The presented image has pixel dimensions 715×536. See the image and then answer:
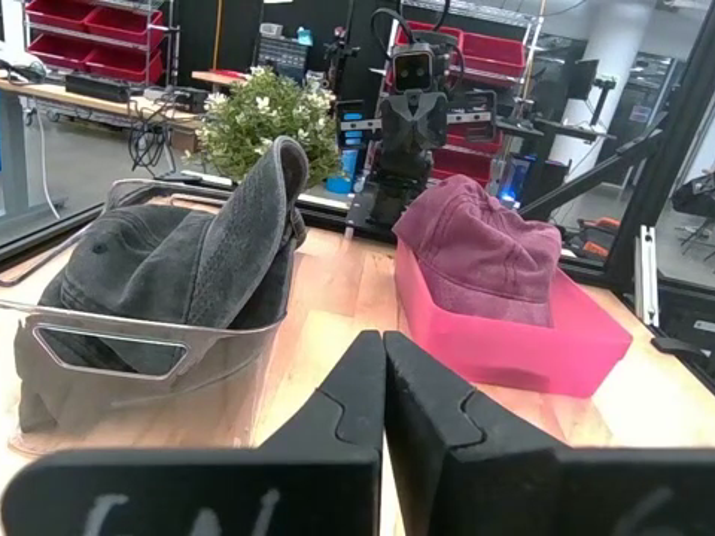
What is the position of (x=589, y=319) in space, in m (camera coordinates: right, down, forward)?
(0.234, 0.052, 0.496)

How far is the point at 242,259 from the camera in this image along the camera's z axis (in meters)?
0.277

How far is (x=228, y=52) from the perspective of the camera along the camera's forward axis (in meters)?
5.127

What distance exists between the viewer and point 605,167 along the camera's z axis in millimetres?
701

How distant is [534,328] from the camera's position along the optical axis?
1.373 ft

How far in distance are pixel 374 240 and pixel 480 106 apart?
0.276m

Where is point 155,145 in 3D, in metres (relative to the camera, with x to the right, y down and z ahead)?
(-0.934, -0.567, 2.188)

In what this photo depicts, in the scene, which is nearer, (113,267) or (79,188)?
(113,267)

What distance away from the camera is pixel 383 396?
2.96 inches

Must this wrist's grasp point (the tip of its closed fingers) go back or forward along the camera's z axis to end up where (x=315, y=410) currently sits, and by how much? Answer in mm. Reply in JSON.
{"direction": "back", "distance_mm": 41}

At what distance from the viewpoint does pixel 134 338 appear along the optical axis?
241 millimetres

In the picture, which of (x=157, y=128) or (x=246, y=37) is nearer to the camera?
(x=157, y=128)

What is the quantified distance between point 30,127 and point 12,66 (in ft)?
1.849

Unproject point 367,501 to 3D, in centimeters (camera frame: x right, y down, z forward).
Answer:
(0.1, 1.7, 3.6)

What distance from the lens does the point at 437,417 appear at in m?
0.068

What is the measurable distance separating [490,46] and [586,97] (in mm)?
1183

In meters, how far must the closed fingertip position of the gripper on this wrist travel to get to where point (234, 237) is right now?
0.198

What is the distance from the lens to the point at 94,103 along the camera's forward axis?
2031mm

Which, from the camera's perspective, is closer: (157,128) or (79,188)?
(157,128)

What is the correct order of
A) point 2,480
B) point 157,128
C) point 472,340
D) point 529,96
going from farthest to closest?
point 529,96 > point 157,128 > point 472,340 > point 2,480

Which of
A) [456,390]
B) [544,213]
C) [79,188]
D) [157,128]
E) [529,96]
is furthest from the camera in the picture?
[529,96]

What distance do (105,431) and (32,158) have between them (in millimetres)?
3249

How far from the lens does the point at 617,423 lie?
1.432 ft

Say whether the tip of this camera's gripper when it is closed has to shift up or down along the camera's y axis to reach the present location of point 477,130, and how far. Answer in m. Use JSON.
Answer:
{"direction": "up", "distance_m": 0.180}

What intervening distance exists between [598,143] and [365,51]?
2373 millimetres

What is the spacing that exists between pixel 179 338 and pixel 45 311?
6.6 cm

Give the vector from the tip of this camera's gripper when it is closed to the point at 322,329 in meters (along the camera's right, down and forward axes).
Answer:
(-0.041, 0.042, 0.371)
